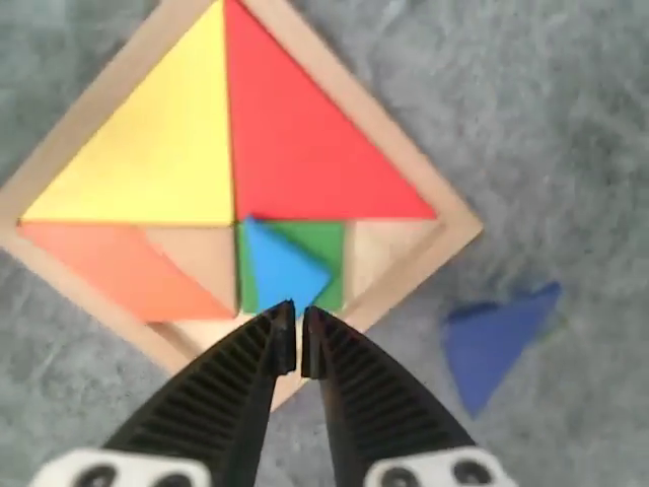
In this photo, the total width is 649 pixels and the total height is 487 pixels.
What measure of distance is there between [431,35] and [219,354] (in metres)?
0.12

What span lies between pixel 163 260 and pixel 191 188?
2.7 cm

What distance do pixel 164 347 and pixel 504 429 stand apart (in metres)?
0.15

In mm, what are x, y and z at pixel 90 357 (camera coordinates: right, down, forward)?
(-93, 44, 176)

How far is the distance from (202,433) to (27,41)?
0.14 meters

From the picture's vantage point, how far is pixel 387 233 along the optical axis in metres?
0.17

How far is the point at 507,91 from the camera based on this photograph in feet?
0.51

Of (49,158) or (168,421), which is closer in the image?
(168,421)

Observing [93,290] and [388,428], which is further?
[93,290]

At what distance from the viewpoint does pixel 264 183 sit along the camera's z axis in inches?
5.95

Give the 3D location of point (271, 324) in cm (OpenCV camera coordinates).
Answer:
(-1.6, 2.0, 11.5)

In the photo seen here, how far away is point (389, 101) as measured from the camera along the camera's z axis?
154 millimetres

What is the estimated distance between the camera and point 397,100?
0.15 meters

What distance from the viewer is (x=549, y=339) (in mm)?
187

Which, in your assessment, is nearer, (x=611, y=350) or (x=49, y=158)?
(x=49, y=158)

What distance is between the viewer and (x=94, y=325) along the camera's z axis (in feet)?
0.56

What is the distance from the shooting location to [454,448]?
0.08m

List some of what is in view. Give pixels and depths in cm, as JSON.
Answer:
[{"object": "light blue triangle", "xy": [273, 269], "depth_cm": 15.7}, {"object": "big red triangle", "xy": [304, 142], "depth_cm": 14.8}, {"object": "green square", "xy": [318, 237], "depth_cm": 15.7}, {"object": "big yellow triangle", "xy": [152, 163], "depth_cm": 14.7}]
